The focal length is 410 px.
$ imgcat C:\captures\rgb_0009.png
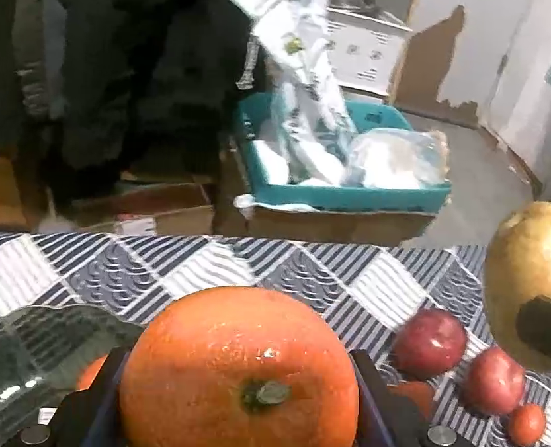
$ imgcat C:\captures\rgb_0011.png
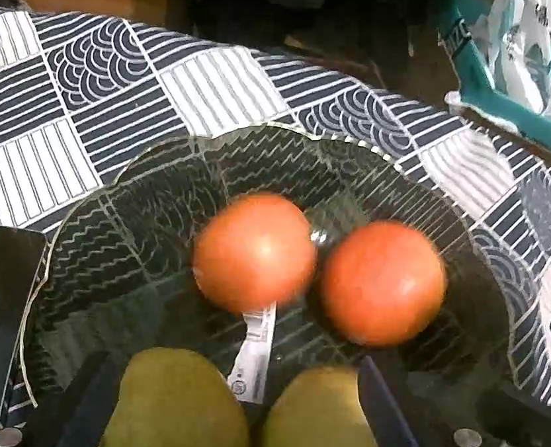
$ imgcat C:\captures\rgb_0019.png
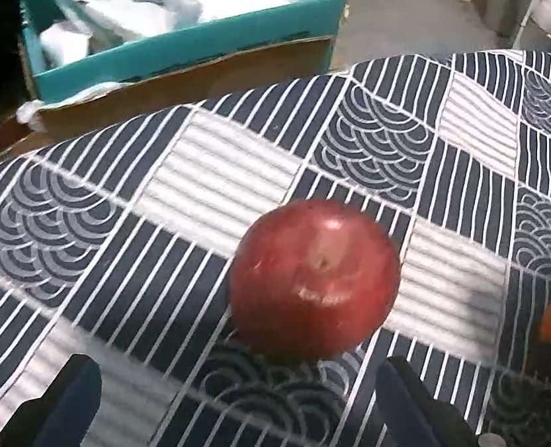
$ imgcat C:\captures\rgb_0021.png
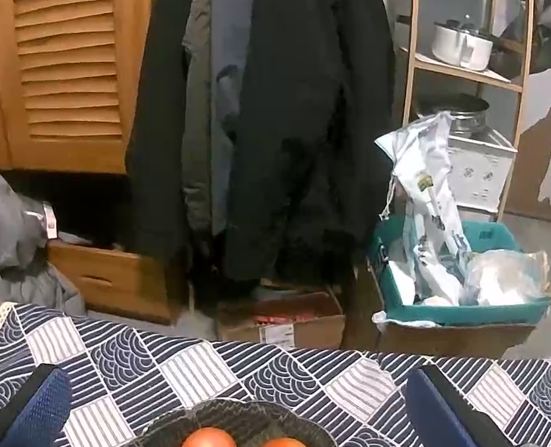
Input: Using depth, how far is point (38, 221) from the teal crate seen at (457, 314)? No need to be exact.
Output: 35 inches
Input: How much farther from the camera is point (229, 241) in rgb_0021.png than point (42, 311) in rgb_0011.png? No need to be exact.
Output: 20 inches
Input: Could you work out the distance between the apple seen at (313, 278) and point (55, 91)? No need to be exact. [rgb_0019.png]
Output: 13 inches
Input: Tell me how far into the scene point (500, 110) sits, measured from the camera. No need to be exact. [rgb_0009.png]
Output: 69 inches
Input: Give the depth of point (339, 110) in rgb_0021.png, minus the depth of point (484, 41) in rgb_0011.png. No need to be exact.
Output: 6 inches
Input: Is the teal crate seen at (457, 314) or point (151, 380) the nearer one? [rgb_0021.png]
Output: Point (151, 380)
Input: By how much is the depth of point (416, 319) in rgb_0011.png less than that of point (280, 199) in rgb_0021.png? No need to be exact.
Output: 19 inches
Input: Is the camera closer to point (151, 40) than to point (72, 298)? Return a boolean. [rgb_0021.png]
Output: True
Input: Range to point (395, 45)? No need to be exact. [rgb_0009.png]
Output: 31 inches
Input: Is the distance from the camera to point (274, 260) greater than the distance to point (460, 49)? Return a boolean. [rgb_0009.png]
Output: False
